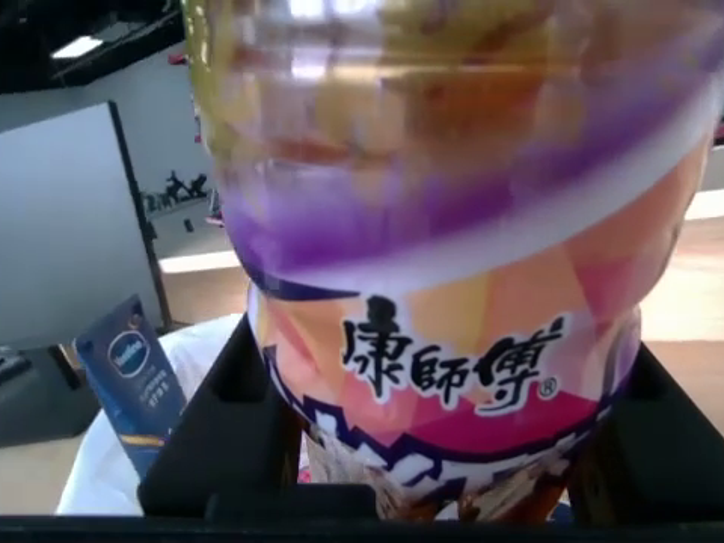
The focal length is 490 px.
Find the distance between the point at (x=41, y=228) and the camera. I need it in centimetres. 68.4
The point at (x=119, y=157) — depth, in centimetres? 59.5
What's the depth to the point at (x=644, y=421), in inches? 3.0
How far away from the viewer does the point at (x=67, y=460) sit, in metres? 0.630
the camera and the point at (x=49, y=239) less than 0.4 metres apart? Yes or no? No
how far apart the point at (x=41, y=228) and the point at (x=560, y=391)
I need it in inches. 30.4
